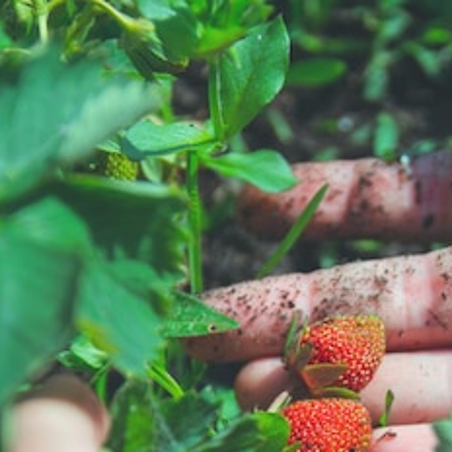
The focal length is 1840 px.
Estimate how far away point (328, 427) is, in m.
0.421
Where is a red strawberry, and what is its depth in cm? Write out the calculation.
Position in the image: (336, 353)
Edges: (287, 367), (384, 339)
Size in the image = sqrt((384 - 287)^2 + (367 - 339)^2) = 101 px
True size: about 2.4 cm
Distance from the camera = focal length * true size / size in the image = 1840 * 2.4 / 101 = 43.7 cm
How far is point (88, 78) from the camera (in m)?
0.308
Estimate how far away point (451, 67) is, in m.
0.583
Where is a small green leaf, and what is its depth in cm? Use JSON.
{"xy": [8, 291], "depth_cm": 28.7}
